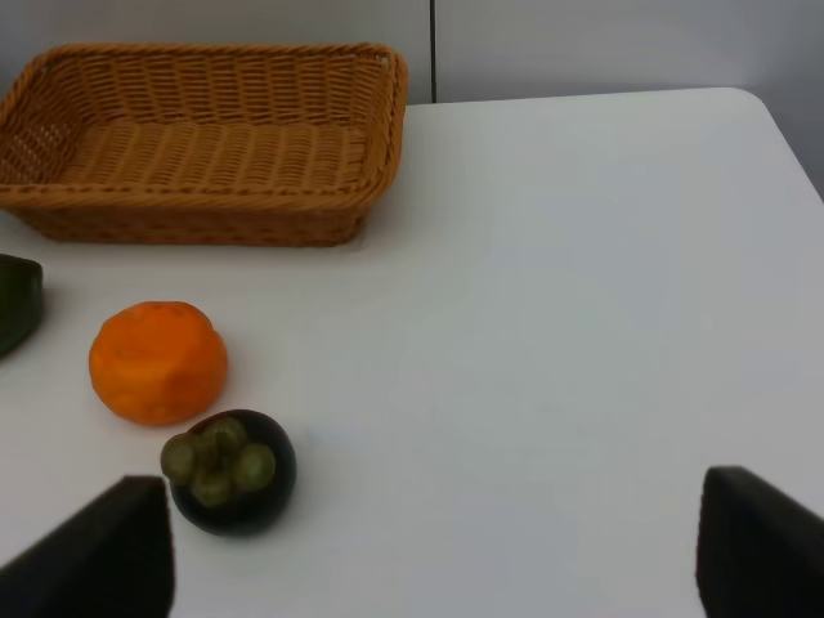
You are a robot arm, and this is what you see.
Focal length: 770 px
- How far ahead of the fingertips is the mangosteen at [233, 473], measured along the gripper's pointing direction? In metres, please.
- 0.219 metres
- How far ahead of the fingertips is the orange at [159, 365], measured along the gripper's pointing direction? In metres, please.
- 0.282 metres
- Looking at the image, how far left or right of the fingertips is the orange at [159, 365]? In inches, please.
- left by 5.5 inches
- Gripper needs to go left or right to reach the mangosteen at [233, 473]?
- left
